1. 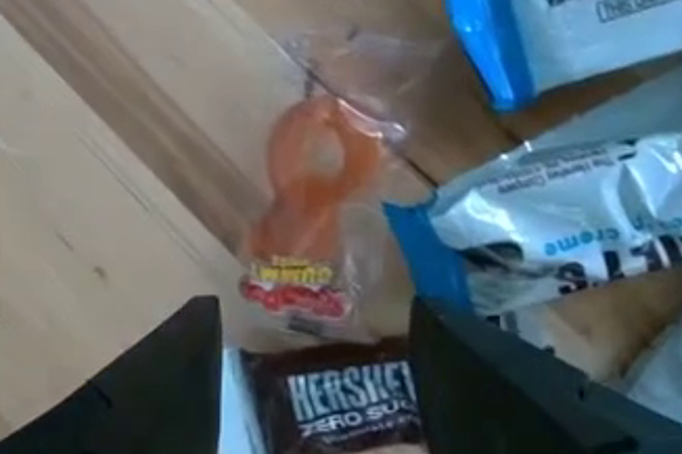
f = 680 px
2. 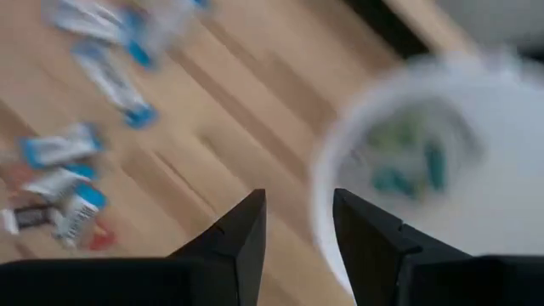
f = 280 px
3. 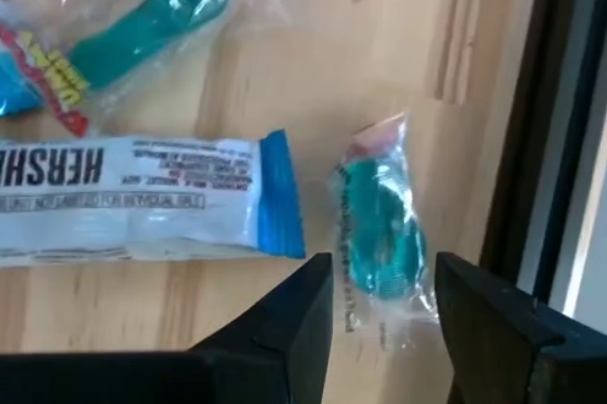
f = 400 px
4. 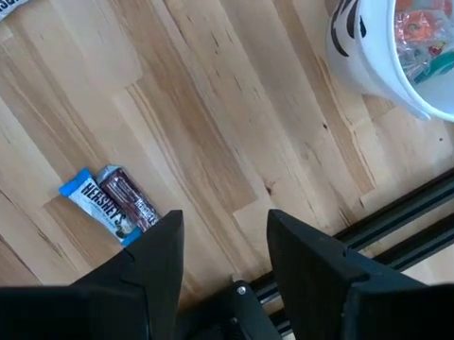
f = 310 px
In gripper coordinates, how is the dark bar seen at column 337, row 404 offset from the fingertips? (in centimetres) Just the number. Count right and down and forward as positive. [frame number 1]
0.5, 3.6, 2.7
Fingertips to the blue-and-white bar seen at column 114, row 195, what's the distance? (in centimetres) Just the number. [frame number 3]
7.0
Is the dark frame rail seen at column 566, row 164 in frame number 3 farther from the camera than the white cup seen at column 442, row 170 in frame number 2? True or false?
False
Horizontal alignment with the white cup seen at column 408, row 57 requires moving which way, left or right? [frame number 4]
right
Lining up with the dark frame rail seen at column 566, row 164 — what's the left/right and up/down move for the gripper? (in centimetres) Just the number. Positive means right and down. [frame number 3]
5.4, -2.4
